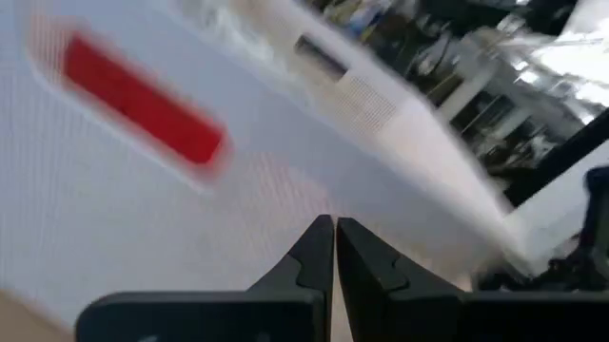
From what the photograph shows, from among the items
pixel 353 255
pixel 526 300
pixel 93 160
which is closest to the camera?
pixel 526 300

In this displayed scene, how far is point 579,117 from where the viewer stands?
2.21 m

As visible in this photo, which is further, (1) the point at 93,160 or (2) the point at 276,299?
(1) the point at 93,160

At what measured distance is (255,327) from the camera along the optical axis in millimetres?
36

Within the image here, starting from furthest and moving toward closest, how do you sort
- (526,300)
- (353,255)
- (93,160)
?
(93,160), (353,255), (526,300)

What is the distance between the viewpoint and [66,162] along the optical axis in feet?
0.42

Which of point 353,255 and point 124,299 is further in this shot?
point 353,255

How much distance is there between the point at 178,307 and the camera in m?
0.04

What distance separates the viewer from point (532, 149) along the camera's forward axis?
7.854 feet

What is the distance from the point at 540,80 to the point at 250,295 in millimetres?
2944

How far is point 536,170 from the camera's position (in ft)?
2.11

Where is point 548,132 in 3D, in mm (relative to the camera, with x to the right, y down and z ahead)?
(1845, -316, 2329)

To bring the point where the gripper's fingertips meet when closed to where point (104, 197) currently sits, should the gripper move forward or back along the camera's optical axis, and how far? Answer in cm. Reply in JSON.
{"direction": "forward", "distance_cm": 2.6}

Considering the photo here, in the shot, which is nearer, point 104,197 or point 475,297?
point 475,297

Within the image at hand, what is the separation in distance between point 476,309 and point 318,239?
5.2 centimetres

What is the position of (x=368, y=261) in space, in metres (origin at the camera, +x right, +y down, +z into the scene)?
(0.014, 0.020, 0.071)

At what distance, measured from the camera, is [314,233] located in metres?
0.09

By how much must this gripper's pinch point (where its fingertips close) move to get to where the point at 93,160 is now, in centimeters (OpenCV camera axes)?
(-10.0, -2.5, 1.9)

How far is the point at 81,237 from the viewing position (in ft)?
0.47

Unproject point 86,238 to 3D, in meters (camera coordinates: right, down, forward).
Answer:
(-0.104, 0.031, 0.143)

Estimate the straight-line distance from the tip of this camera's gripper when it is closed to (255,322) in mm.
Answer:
76

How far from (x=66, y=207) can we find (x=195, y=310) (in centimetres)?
14.0

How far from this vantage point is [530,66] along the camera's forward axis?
2296 mm

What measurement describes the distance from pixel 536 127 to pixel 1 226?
9.702 ft

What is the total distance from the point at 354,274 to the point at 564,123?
292.9cm
